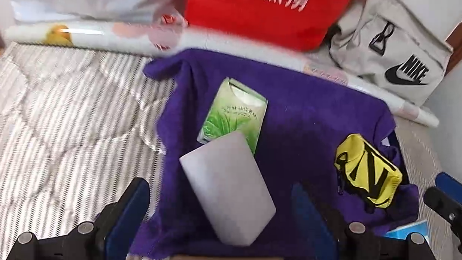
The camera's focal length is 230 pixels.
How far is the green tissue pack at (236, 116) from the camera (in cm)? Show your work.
True size ≈ 5.5 cm
Opposite edges: (209, 109), (262, 123)
Apparent size = √((262 - 209)² + (123 - 109)²) = 55 px
Depth = focal length × true size / apparent size = 230 × 5.5 / 55 = 23.0 cm
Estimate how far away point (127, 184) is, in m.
0.193
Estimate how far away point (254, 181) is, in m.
0.178
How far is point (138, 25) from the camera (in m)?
0.248
